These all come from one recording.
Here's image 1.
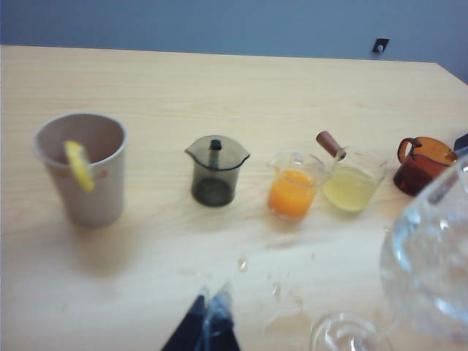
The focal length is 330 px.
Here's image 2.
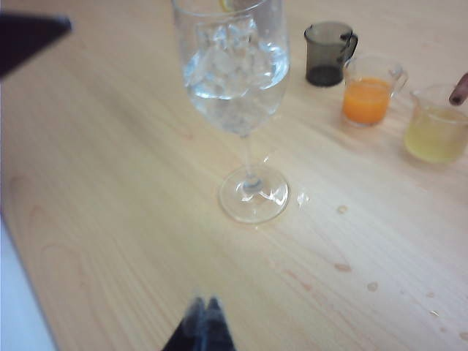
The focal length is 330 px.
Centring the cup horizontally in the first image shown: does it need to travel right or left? right
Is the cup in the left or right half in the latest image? right
